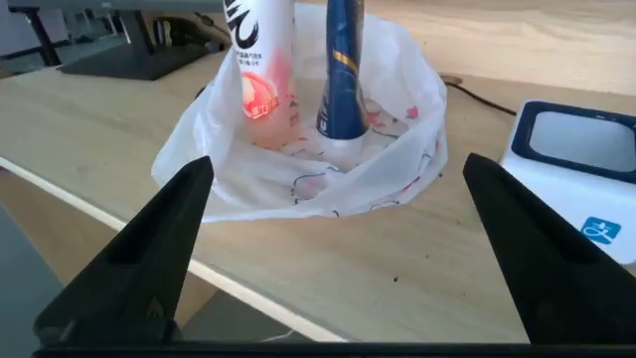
Pick the nearer of the spot at pixel [100, 279] and the spot at pixel [609, 117]. Tell me briefly.
That's the spot at pixel [100, 279].
I'm trying to figure out if the pink drink bottle at pixel [260, 69] or the spot at pixel [311, 280] is closer to the camera. Which? Tell me briefly.
The spot at pixel [311, 280], by the look of it.
Along the camera's depth axis, how much farther is the dark blue pouch at pixel [341, 68] than the spot at pixel [552, 235]? Tell me briefly.
20.4 cm more distance.
